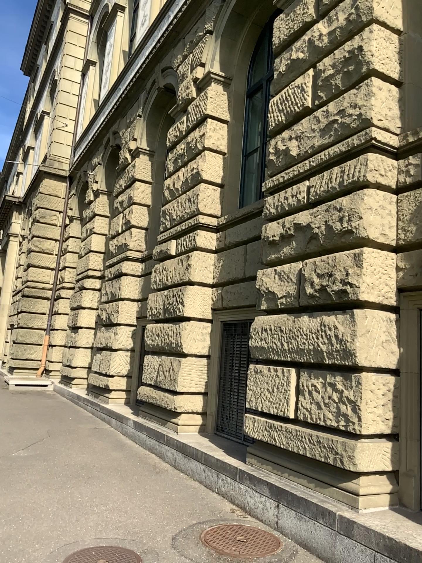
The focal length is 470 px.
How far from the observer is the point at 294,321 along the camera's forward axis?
4344 mm

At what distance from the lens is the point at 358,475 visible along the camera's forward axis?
357 cm

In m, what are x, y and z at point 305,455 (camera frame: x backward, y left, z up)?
(-4.00, -0.81, -1.54)

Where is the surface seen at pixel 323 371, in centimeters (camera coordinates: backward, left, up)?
(-398, -96, -82)

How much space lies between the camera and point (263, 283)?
4852mm

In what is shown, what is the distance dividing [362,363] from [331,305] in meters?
0.58

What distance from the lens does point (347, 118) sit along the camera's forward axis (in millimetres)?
4297

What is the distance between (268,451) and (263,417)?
0.30 m

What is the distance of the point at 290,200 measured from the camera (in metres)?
4.80

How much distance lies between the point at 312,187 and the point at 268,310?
4.26ft

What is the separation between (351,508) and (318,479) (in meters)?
0.41

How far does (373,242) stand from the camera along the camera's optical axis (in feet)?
12.8

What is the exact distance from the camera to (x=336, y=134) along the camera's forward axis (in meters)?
4.38

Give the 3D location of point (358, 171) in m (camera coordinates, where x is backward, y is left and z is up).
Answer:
(-4.06, -1.28, 0.90)

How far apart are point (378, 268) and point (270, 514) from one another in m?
2.35

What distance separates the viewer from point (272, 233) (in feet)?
16.1

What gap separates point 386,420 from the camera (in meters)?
3.65
